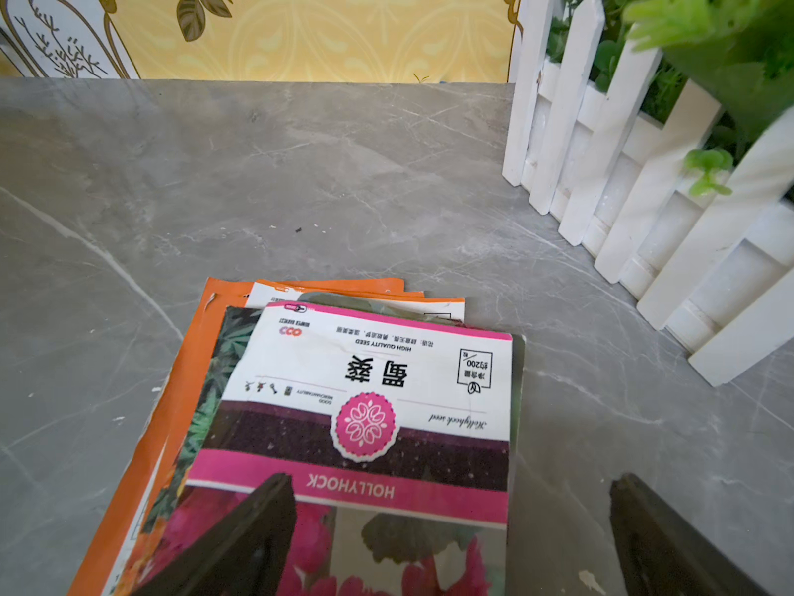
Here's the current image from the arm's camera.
the top seed bag @ column 363, row 403 forward separation from the jaw tips along the gripper's axis - 1.8 inches
the top seed bag @ column 363, row 403 left/right of gripper - left
